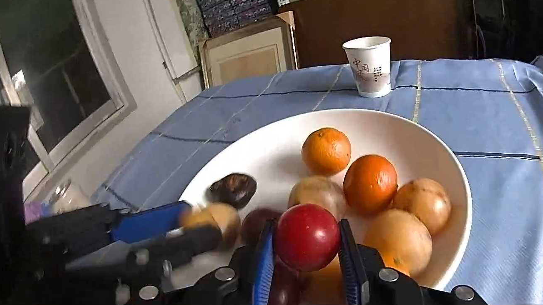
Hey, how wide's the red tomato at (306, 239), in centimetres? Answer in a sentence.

I'd estimate 2.8 centimetres.

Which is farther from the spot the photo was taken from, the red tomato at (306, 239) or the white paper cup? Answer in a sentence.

It's the white paper cup.

